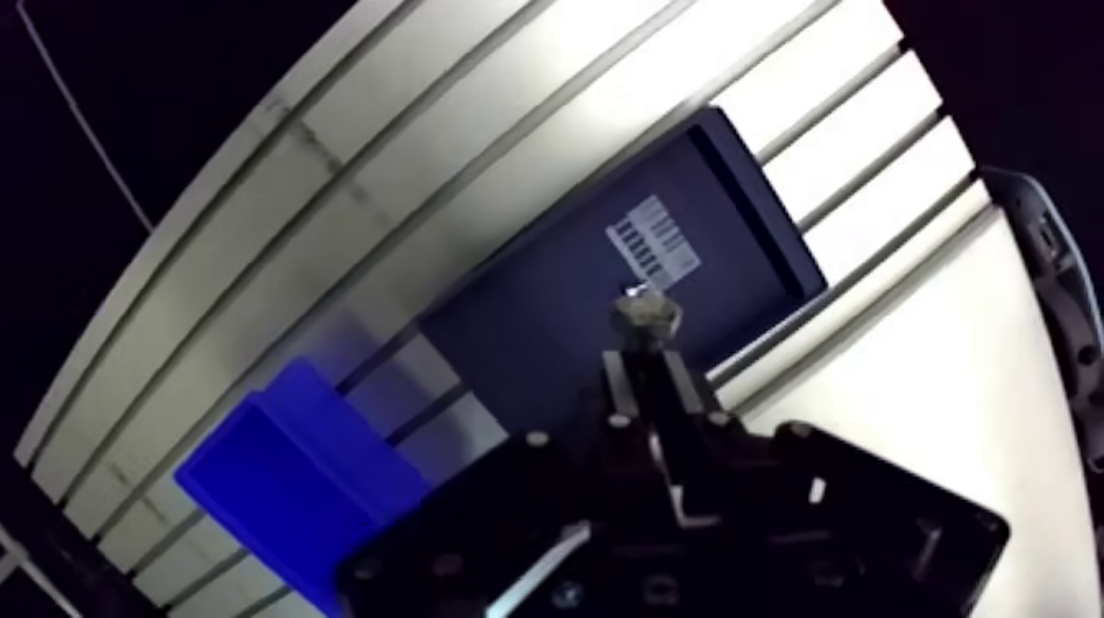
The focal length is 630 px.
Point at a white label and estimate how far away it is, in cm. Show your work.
Location: (646, 237)
Edge pixels: (630, 212), (678, 280)
Size in the image = √((678 − 630)² + (280 − 212)²) = 83 px
Real size ≈ 5.0 cm
Distance = focal length × real size / size in the image = 630 × 5.0 / 83 = 38.0 cm
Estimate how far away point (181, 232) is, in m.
0.380
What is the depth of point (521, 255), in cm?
36.8
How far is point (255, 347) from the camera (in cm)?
40.5
